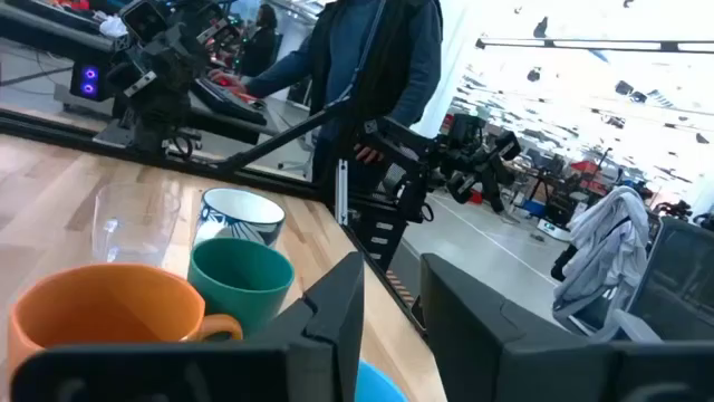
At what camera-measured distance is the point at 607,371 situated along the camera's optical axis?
3.6 centimetres

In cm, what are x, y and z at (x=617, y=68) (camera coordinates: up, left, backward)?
(118.4, -225.0, -312.3)

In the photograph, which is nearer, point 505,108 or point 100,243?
point 100,243

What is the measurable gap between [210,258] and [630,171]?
3.695 meters

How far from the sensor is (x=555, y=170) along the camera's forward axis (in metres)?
3.389

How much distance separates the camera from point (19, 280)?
0.262 meters

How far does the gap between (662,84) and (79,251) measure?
12.815 feet

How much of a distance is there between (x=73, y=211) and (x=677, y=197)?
12.231 feet

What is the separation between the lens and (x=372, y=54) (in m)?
0.734

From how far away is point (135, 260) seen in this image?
1.055ft

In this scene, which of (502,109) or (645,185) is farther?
(502,109)

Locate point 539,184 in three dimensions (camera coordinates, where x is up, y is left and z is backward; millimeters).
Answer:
(186, -1722, -3456)

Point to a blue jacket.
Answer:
[346, 56]

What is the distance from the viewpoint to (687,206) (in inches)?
107.99

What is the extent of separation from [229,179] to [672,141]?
11.828 feet

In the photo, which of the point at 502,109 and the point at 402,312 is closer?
the point at 402,312

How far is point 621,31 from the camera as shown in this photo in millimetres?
3127

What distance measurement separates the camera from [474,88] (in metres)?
4.002
